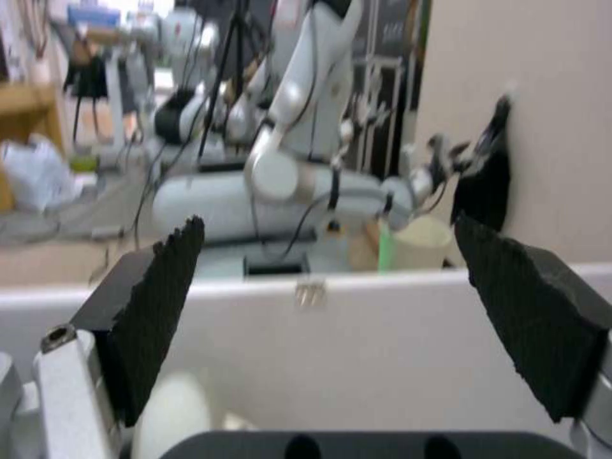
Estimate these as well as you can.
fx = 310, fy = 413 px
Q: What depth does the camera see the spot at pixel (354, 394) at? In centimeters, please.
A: 39.3 cm
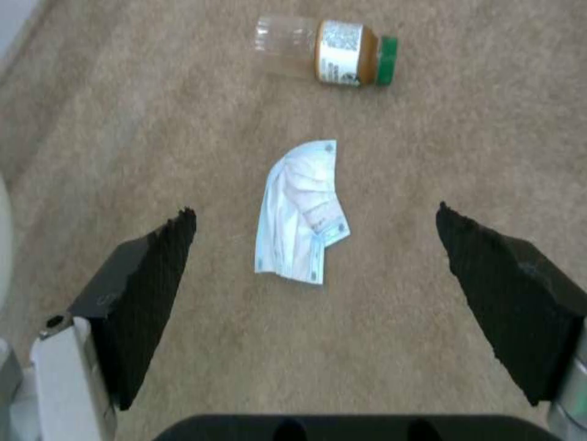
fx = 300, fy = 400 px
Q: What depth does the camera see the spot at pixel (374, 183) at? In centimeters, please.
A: 32.5 cm
